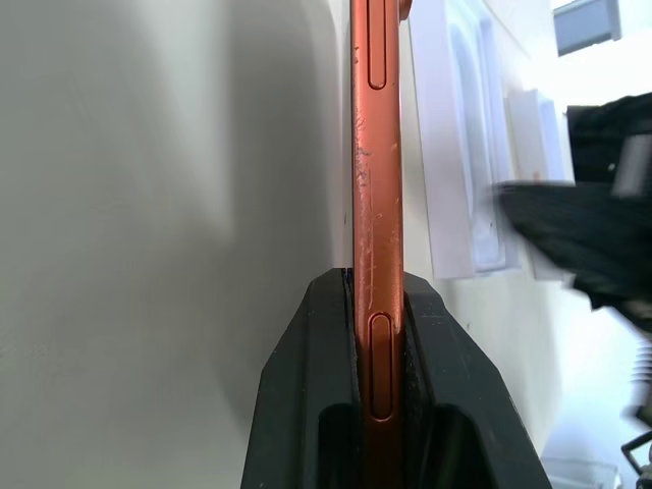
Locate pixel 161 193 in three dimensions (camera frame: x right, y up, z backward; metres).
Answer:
(-0.037, 0.012, -0.089)

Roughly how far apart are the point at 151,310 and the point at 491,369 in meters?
0.07

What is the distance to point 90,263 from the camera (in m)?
0.08

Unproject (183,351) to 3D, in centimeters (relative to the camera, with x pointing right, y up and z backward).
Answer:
(-3.1, -2.3, -8.8)

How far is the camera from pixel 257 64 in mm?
117

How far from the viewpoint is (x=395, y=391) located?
6.7 centimetres

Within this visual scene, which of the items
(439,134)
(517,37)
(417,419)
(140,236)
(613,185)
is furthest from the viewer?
(517,37)

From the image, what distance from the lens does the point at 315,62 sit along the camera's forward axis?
0.14 metres

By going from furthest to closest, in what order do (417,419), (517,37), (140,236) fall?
(517,37), (140,236), (417,419)

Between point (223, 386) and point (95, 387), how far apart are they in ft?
0.09

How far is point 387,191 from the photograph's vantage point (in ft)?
0.24

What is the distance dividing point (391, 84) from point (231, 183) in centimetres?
4.9

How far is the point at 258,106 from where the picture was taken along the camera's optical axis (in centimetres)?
11.5

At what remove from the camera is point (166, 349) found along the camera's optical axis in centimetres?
8.5

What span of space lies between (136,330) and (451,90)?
0.18m

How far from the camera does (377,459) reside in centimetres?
6.7

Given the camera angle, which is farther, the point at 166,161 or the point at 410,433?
the point at 166,161

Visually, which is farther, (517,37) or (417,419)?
(517,37)

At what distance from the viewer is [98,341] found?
77mm

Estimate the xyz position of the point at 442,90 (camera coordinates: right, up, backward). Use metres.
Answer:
(0.058, 0.078, -0.200)

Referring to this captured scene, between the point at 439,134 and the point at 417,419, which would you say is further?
the point at 439,134

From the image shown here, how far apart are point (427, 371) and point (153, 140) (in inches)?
2.95
